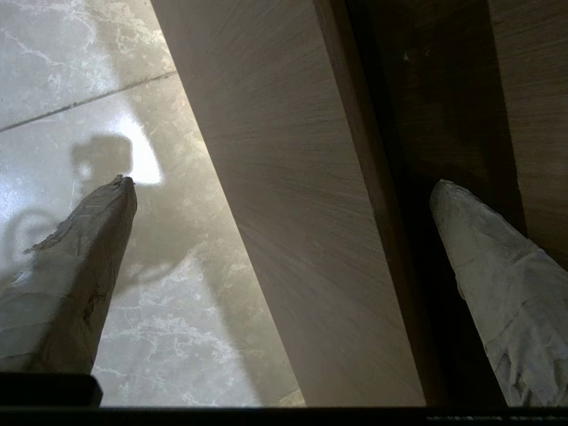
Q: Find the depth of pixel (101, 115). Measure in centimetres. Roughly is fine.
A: approx. 51 centimetres
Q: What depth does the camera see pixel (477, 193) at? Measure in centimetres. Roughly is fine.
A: approx. 12 centimetres
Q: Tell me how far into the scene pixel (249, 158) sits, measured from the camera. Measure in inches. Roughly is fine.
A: approx. 9 inches
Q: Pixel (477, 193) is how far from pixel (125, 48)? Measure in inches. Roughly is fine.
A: approx. 21 inches
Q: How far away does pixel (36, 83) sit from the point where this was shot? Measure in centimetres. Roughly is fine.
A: approx. 48 centimetres
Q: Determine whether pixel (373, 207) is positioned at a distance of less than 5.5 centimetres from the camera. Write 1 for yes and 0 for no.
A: 0
